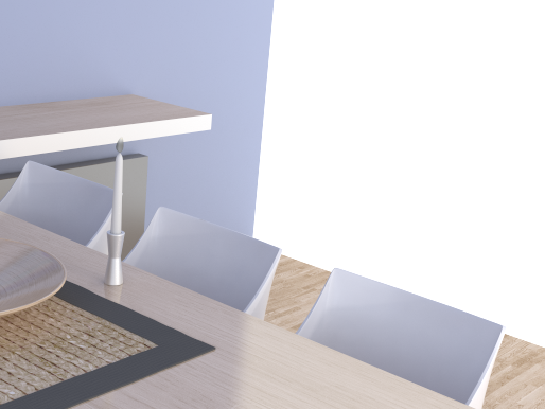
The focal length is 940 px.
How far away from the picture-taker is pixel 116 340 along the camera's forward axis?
1.88 m

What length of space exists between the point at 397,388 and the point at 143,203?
2399mm

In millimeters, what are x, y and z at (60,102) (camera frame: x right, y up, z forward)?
(-822, 398, 3631)

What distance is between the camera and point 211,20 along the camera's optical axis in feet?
13.8

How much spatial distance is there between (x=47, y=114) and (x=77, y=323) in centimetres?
160

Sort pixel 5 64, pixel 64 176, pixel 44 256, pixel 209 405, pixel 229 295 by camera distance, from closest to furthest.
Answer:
pixel 209 405
pixel 44 256
pixel 229 295
pixel 64 176
pixel 5 64

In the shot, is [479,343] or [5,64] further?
[5,64]

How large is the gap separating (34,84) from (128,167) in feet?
1.87

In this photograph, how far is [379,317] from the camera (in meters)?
2.18

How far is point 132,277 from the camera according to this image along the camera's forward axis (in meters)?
2.23

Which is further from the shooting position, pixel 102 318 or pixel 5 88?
pixel 5 88

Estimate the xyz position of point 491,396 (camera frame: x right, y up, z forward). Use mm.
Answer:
(788, -693, 3414)

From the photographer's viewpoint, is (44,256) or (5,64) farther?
(5,64)

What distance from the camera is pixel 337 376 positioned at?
1822mm

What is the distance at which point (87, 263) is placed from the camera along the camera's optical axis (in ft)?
7.52

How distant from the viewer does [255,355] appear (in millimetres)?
1878

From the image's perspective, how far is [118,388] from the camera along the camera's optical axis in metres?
1.69

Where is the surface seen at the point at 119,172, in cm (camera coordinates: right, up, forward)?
(-34, 7, 211)

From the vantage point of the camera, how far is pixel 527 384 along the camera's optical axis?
354 centimetres

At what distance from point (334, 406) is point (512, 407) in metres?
1.84

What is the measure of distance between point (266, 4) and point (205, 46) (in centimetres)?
44

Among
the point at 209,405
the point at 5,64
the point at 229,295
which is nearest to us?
the point at 209,405

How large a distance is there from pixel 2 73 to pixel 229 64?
1.25 meters
